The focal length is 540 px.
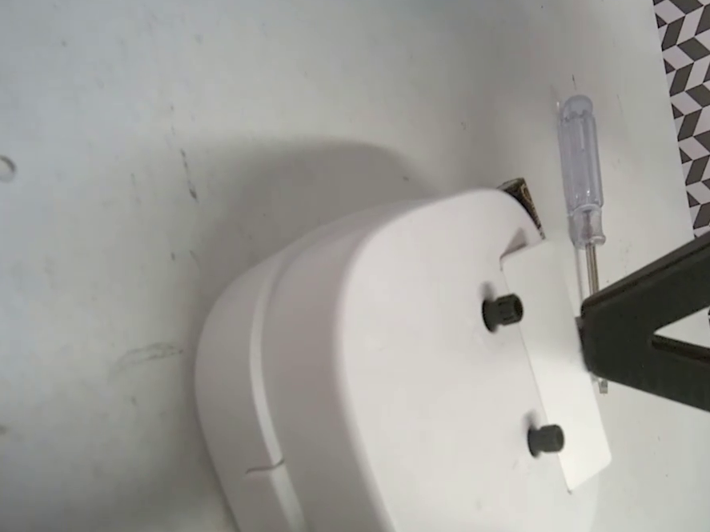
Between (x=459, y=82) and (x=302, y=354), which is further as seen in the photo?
(x=459, y=82)

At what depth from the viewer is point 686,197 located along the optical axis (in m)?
0.554

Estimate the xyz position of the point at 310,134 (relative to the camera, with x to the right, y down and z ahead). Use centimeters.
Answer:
(-0.9, -2.8, 13.6)

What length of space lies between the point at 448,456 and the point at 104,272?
65 millimetres

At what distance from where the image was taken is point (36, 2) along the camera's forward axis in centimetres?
9.7

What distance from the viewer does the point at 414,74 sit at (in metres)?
0.181

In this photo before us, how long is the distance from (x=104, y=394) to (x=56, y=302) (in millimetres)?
14

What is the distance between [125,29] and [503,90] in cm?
16.6

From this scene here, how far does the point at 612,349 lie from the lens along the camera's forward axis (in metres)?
0.127

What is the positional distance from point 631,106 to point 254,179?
41.7cm

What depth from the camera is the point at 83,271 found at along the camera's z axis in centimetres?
9.1

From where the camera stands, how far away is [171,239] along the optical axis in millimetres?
102

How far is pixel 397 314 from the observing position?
94mm

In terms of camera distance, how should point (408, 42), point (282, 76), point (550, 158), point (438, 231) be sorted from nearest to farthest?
point (438, 231)
point (282, 76)
point (408, 42)
point (550, 158)

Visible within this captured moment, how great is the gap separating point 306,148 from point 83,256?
2.29 inches

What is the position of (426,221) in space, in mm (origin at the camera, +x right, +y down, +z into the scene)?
(15, -8, 106)

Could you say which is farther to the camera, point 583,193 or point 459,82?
point 583,193

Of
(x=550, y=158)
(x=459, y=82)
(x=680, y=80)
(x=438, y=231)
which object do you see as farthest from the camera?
(x=680, y=80)

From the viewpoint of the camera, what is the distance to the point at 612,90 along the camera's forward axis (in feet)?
1.269

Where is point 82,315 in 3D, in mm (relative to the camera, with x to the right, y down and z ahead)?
(-40, 8, 89)

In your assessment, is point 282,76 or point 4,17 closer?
point 4,17

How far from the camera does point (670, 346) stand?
0.396ft

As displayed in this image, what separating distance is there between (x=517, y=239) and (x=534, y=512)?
0.062m
